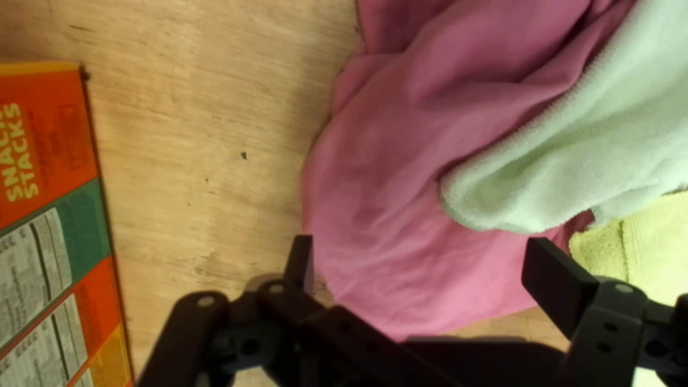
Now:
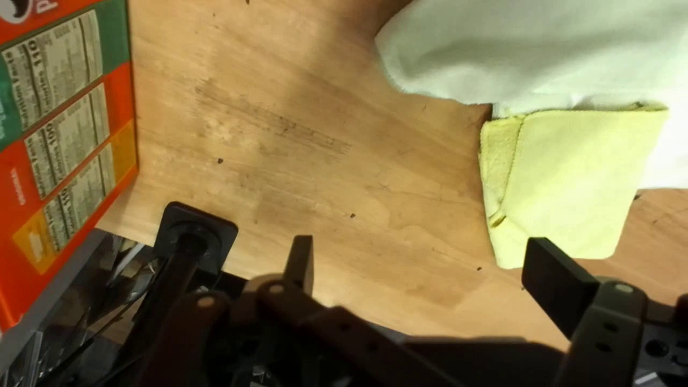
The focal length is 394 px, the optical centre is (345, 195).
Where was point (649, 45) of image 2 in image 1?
out of view
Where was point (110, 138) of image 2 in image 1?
[88, 362]
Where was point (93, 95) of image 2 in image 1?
[59, 314]
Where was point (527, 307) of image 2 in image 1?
out of view
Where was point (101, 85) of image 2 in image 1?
[70, 297]
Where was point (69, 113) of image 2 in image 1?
[18, 352]
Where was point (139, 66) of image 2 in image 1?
[124, 257]
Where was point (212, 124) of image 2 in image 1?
hidden
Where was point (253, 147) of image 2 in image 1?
hidden
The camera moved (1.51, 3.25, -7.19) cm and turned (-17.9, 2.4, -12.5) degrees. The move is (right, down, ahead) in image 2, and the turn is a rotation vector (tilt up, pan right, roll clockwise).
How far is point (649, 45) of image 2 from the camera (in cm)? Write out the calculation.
Match in image 1: out of view, so can't triangulate
Estimated depth ≈ 26.2 cm
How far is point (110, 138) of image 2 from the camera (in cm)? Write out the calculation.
Match in image 1: (88, 362)
Lens distortion: small
With the camera's turn undone = (88, 362) rotated by (17.9, -2.4, 12.5) degrees = (63, 176)
Disparity in x = 63 - 110 = -47 px
Pixels from centre = 63 - 345 = -282 px
Depth = (focal length * move right - pixels from centre * move ahead) / disparity = (394 * 1.51 - (-282) * (-7.19)) / (-47) = (594.94 - 2027.58) / (-47) = -1432.64 / (-47) = 30.5 cm
